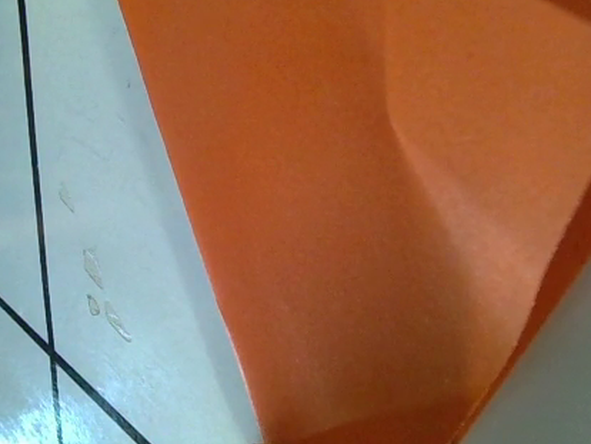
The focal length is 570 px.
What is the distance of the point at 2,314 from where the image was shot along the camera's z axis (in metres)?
0.162

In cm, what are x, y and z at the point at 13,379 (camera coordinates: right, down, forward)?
(-9.0, 5.0, 16.8)

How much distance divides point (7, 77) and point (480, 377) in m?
0.115

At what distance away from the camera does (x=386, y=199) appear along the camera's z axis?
0.207 ft

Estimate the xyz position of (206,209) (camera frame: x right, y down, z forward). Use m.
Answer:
(-0.013, -0.002, 0.084)

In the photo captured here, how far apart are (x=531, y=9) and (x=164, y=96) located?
0.052 metres

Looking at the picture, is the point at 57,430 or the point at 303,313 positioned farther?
the point at 57,430

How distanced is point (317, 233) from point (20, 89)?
0.084 meters

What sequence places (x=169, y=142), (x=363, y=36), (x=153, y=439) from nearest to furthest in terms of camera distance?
(x=363, y=36) → (x=169, y=142) → (x=153, y=439)

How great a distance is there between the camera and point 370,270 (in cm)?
6.7

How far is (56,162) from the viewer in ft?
0.374

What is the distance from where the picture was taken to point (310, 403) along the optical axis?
0.077 m

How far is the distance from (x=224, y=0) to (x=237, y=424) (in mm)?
64

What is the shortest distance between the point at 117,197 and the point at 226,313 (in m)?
0.032

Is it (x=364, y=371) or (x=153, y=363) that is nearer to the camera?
(x=364, y=371)

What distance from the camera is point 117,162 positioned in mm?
98

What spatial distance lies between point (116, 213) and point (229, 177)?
0.107 ft

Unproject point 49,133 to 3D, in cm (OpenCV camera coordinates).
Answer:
(-5.1, -1.8, 11.3)

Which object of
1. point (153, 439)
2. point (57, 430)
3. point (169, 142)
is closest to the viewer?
point (169, 142)

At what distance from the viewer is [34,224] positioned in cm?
12.9

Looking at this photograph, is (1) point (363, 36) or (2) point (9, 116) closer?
(1) point (363, 36)

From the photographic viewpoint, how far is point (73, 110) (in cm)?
10.5

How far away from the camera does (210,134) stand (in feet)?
0.263
